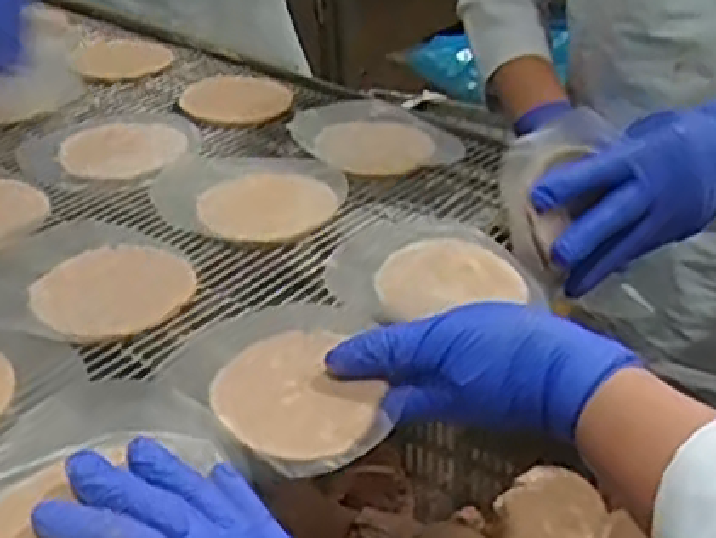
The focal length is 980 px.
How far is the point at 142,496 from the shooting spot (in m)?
0.37

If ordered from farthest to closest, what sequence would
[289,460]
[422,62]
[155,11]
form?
1. [422,62]
2. [155,11]
3. [289,460]

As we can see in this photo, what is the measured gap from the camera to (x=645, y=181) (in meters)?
0.61

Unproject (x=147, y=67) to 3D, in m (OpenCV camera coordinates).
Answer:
(-0.173, -0.166, 0.800)

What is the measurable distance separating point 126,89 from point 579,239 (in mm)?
381

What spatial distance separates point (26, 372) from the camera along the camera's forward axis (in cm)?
46.5

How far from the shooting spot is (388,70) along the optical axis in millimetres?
2172

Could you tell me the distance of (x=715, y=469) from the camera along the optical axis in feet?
1.21

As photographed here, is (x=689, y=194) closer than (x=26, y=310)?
No

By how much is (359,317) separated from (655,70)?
454mm

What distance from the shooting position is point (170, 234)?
1.881 ft

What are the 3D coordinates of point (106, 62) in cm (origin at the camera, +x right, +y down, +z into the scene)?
(-20.5, -16.8, 79.1)

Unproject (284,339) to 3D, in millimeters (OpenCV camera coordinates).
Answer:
(-36, 35, 483)

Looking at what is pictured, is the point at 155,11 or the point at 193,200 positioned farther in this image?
the point at 155,11

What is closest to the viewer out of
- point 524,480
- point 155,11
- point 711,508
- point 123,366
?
point 711,508

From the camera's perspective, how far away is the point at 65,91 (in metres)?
0.74

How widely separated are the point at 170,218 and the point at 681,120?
0.33 meters

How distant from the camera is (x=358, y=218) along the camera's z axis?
1.939 feet

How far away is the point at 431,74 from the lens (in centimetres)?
198.9

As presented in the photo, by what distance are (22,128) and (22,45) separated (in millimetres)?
60

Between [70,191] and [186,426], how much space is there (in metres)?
0.26

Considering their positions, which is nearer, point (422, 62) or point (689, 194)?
point (689, 194)

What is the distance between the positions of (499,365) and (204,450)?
0.13m
